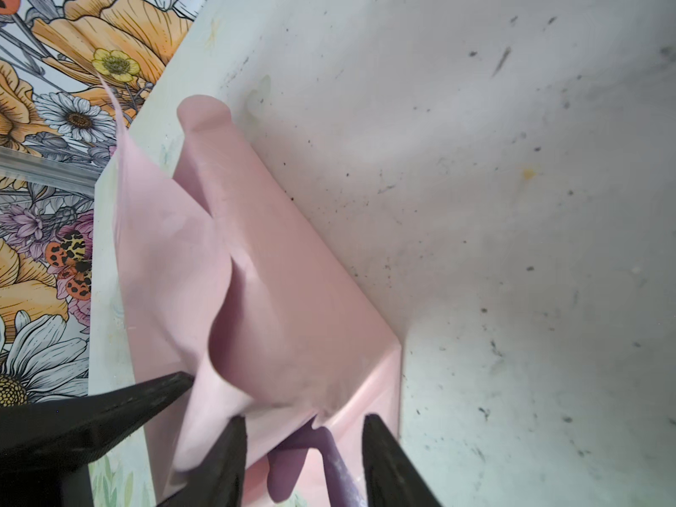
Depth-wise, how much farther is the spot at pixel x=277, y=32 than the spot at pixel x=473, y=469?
About 11.4 cm.
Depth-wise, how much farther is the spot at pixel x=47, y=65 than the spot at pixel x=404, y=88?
About 22.6 cm.
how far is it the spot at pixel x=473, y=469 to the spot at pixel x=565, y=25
About 17.3 cm, straight-line.
